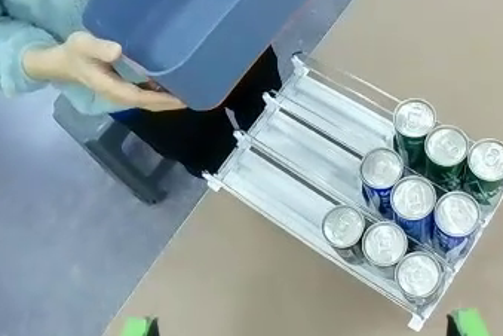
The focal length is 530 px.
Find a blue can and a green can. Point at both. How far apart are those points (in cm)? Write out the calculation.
Blue can: at (413, 194), depth ≈ 59.1 cm
Green can: at (488, 156), depth ≈ 58.7 cm
Difference in the image plane ≈ 9.8 cm
Depth difference = 59.1 - 58.7 = 0.4 cm
Total distance = √(difference in the image plane² + depth difference²) = √(9.8² + 0.4²) = 9.8 cm
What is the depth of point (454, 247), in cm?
60.3
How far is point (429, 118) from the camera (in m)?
0.622
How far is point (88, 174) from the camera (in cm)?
196.3
